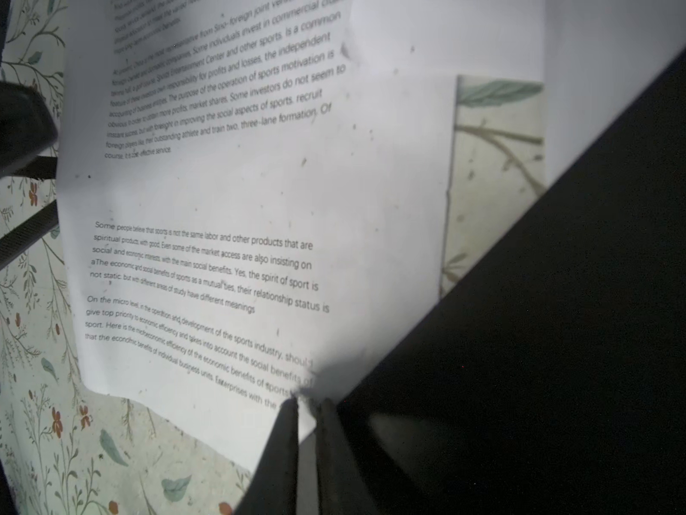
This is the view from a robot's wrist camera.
**How far into the scene is the folder at (580,312), counting from the camera? [cm] Answer in JSON.**
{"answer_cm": 7.1}

**Report the depth value at the surface at (403,398). [cm] Answer in JSON.**
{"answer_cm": 8.6}

**How far off is the surface at (69,181) from whoever took this picture? [cm] Answer in JSON.**
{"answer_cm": 16.9}

**What distance separates the surface at (277,326) from the folder at (580,312)? [cm] Answer in JSON.**
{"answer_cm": 8.5}

**Which one is more distant from the lens: the surface at (397,343) or the surface at (195,484)? Answer in JSON.**
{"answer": "surface at (195,484)"}

